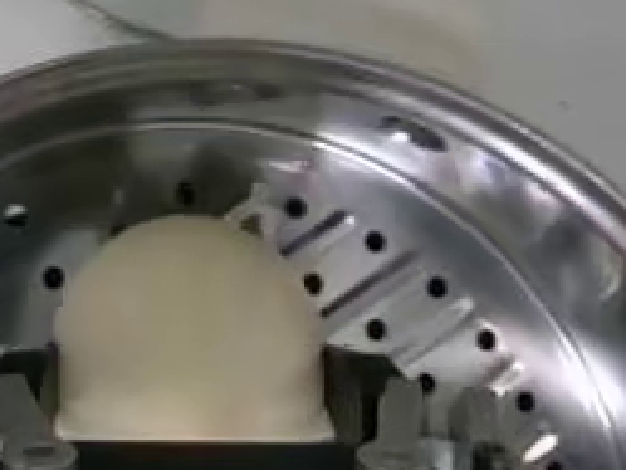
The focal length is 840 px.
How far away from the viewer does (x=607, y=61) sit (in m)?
0.48

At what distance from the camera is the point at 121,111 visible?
225 mm

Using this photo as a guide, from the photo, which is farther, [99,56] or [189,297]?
[189,297]

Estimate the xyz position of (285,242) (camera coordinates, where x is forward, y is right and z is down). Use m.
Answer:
(0.262, -0.009, 0.002)

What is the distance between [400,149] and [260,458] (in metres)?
0.11

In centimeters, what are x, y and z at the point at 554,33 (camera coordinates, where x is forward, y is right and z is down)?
(47.7, 12.8, -11.0)

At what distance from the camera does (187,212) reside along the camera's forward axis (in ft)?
0.83

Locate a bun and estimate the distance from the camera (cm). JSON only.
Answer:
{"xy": [182, 327], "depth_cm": 22.8}

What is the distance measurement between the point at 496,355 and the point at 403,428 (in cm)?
10.2

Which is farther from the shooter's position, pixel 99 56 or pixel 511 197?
pixel 511 197

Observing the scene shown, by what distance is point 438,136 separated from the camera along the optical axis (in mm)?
229

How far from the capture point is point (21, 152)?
229 millimetres

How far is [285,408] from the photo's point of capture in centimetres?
23.2

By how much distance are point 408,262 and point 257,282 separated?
0.06 m

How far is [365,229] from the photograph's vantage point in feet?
0.87

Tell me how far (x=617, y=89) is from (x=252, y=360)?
331 mm

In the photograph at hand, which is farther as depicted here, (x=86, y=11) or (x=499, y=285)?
(x=86, y=11)

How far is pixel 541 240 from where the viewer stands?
9.60 inches
